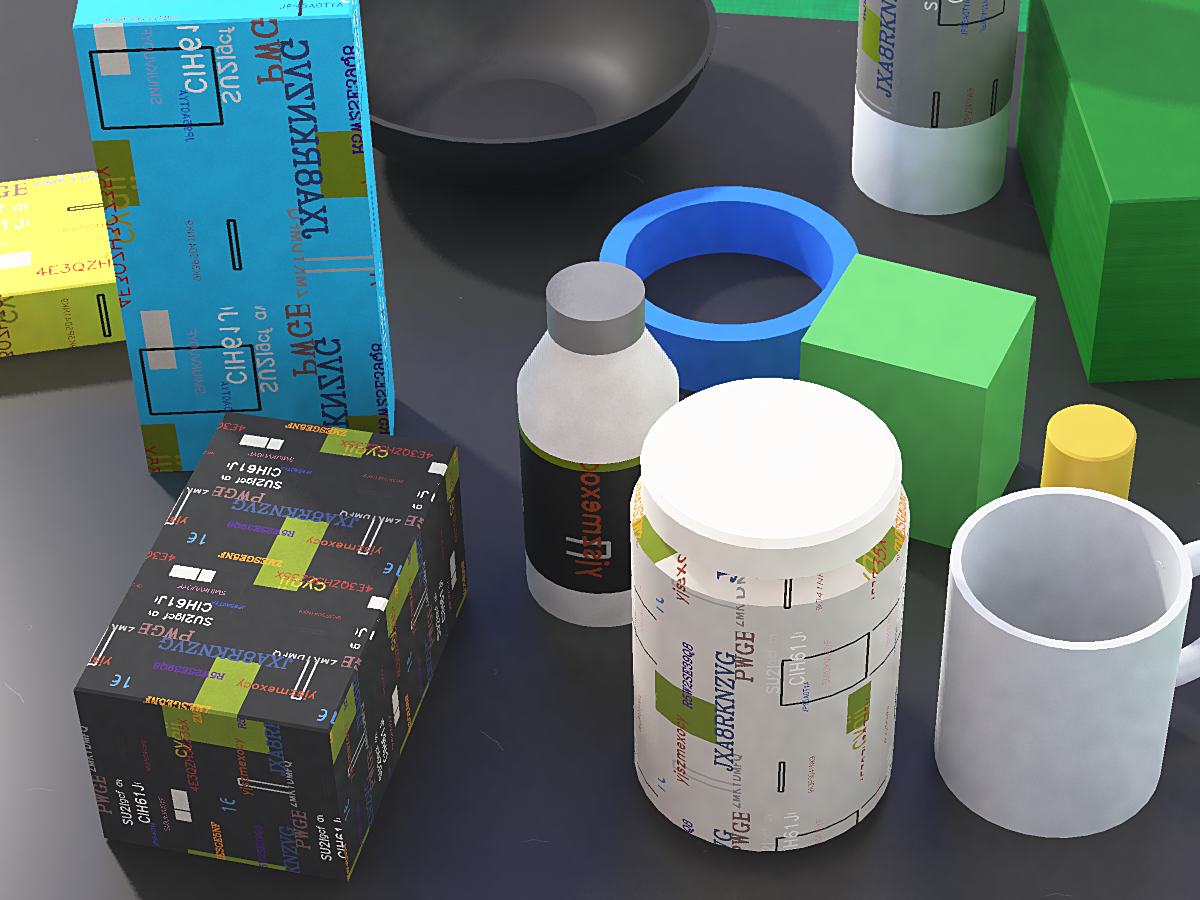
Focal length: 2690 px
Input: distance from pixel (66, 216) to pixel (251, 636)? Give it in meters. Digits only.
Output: 0.283
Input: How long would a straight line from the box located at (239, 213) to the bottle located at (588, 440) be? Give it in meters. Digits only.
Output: 0.141
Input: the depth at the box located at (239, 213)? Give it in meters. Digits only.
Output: 0.864
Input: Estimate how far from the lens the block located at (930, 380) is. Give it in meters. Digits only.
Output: 0.855
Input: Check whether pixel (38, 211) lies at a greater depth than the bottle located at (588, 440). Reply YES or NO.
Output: YES.
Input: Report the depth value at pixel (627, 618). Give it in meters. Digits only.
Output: 0.870
